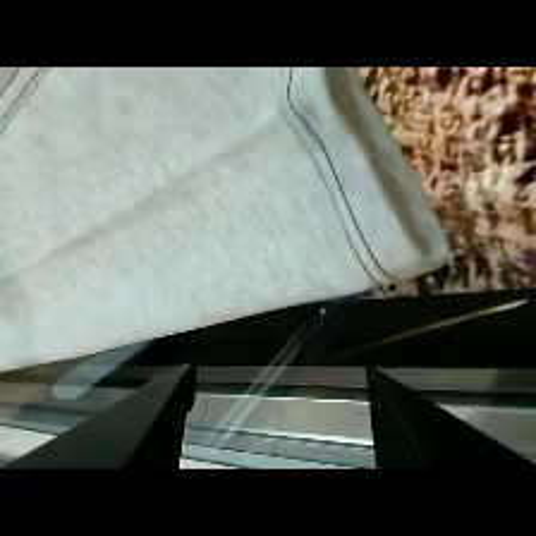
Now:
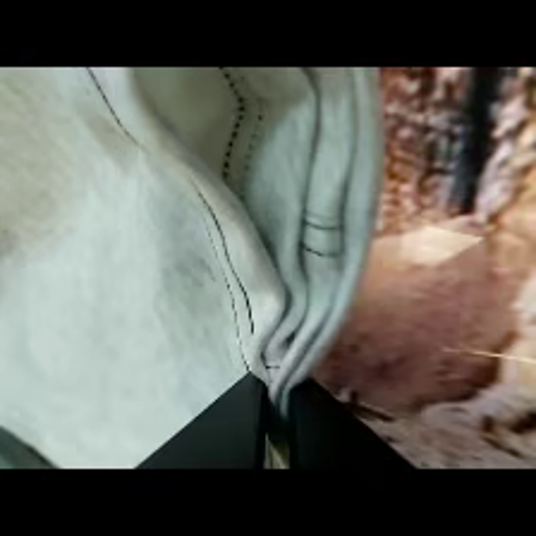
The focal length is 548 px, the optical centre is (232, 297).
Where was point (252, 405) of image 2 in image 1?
on the gripper
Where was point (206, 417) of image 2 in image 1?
on the gripper
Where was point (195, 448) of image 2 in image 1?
on the gripper
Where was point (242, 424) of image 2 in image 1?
on the gripper
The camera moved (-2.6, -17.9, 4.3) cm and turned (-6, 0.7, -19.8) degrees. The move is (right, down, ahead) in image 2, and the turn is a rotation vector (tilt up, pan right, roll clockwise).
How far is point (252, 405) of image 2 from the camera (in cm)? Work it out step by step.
Match in image 1: it moves with the camera, so can't triangulate
Estimated depth ≈ 13.3 cm
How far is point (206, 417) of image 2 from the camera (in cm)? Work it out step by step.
Match in image 1: it moves with the camera, so can't triangulate
Estimated depth ≈ 12.5 cm
